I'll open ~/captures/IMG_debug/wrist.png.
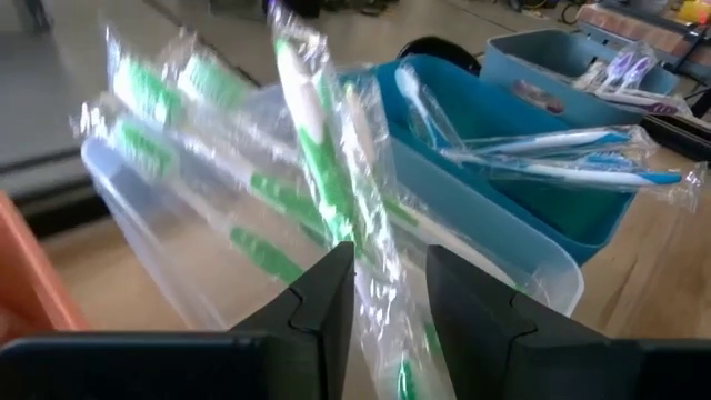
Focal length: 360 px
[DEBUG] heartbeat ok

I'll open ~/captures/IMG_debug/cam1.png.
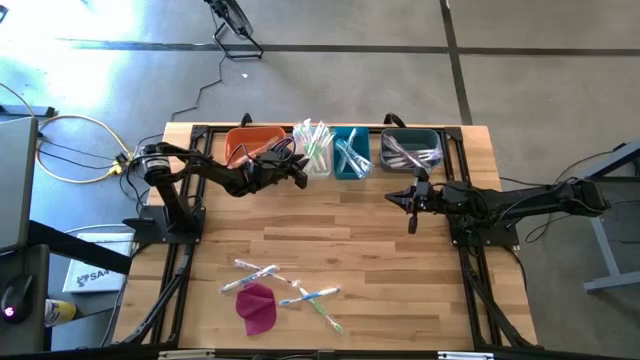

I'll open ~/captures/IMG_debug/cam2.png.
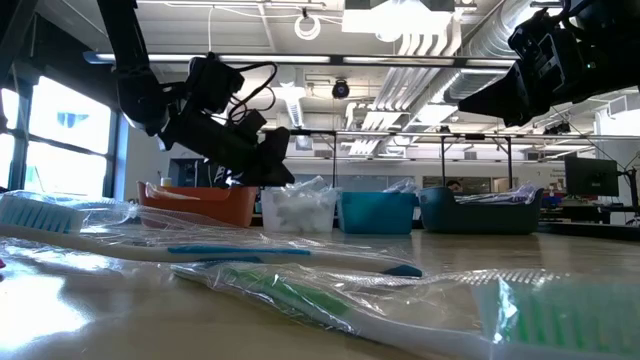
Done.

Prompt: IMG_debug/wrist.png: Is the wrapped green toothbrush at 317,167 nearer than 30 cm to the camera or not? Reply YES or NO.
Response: YES

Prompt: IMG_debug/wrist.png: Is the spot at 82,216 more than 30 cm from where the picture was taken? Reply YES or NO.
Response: NO

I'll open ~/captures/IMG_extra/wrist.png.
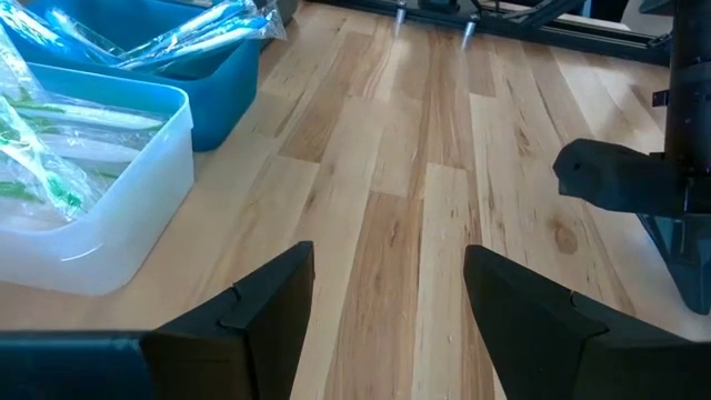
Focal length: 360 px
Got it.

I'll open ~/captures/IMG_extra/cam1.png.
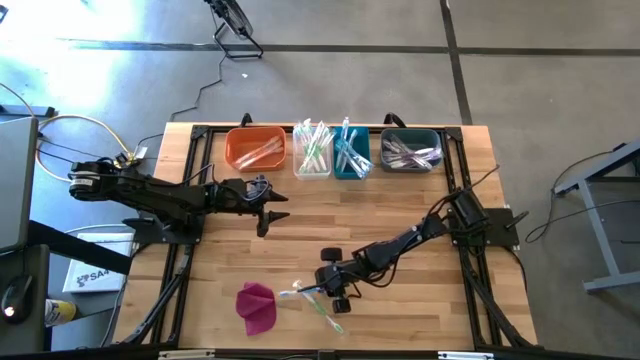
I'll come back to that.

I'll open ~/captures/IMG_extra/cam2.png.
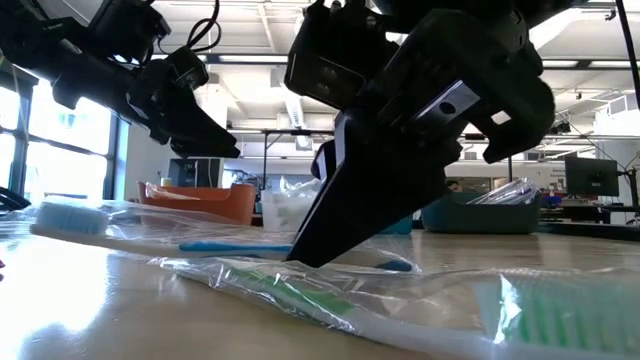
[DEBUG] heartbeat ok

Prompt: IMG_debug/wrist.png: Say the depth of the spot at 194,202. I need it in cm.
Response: 16.0

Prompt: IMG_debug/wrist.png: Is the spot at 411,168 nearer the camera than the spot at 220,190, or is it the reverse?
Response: spot at 220,190

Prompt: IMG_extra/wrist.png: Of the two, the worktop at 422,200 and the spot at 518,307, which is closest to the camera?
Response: spot at 518,307

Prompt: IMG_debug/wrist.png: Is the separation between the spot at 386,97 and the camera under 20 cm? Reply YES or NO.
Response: NO

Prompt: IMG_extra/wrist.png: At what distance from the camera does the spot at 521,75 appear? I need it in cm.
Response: 46.5

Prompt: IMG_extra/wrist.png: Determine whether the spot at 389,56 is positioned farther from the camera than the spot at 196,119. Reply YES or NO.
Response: YES

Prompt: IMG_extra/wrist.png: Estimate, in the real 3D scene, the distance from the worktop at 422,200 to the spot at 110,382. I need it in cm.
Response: 25.9

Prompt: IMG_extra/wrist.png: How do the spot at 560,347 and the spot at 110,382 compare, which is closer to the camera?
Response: spot at 110,382

